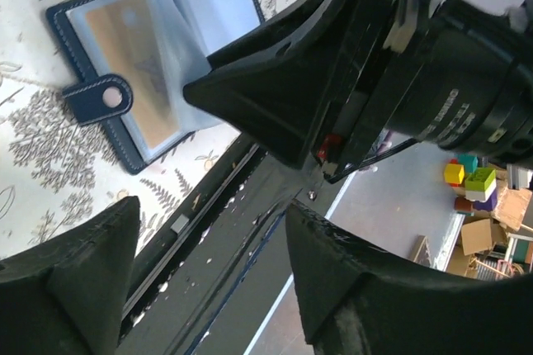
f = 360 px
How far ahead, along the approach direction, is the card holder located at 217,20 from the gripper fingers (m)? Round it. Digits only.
0.17
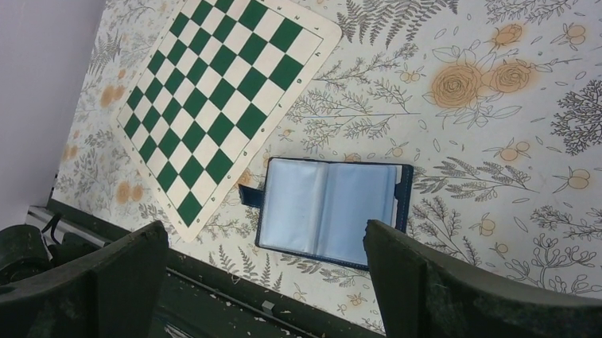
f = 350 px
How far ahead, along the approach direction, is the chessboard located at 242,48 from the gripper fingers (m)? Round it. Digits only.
0.37
